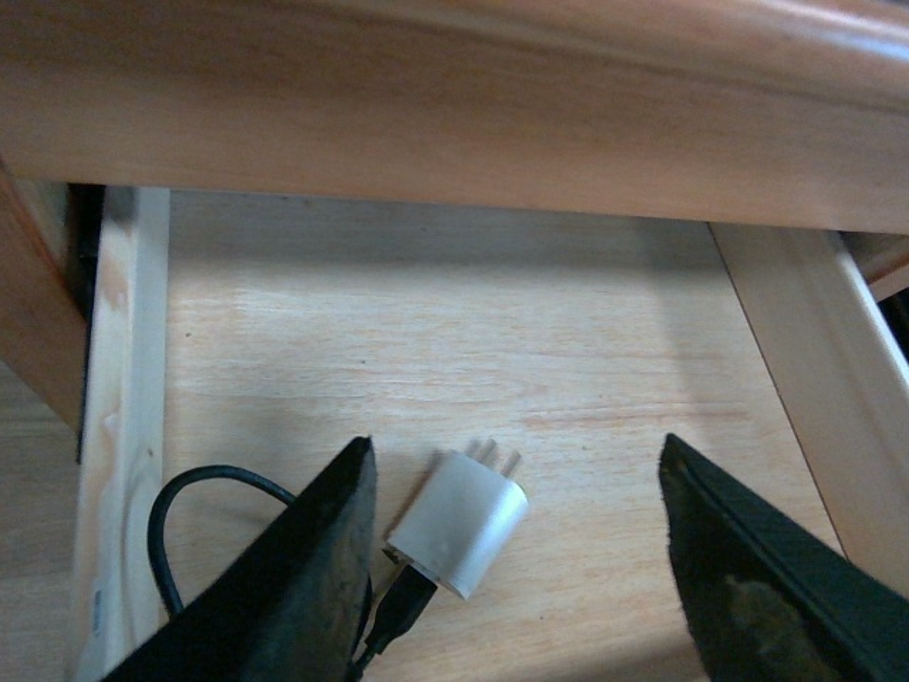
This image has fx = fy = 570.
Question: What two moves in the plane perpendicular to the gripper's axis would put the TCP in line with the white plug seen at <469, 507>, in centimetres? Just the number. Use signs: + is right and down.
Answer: (-0.2, +11.1)

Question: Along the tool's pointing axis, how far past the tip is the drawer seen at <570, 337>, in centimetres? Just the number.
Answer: 20.0

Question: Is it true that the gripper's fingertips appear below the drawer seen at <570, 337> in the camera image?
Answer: yes

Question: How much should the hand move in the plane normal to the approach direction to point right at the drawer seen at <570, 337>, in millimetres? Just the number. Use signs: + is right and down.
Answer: (+57, +84)

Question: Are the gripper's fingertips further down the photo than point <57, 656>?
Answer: no

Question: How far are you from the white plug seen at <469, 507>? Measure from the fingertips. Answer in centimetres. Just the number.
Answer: 14.8

